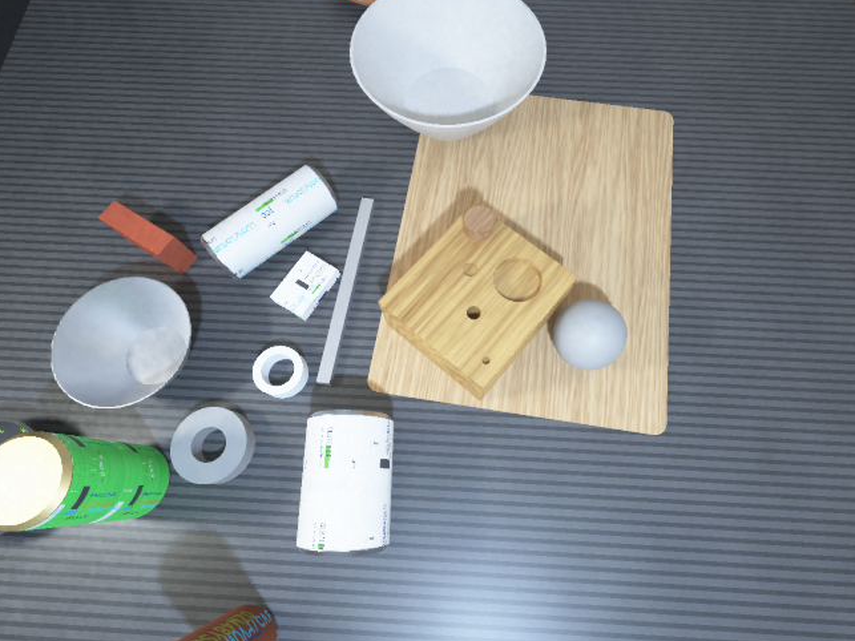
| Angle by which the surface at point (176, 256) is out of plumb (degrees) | 0 |
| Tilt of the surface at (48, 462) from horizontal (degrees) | 0 |
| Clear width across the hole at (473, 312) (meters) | 0.013 |
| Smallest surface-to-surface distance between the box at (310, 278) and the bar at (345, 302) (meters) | 0.005 |
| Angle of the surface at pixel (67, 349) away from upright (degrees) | 28 |
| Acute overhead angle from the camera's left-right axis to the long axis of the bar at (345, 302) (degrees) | 80 |
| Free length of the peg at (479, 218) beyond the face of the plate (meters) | 0.017 |
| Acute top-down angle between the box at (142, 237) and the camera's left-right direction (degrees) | 33 |
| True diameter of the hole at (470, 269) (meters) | 0.014 |
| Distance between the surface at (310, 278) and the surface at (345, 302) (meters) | 0.044 |
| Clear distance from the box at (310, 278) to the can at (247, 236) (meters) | 0.017 |
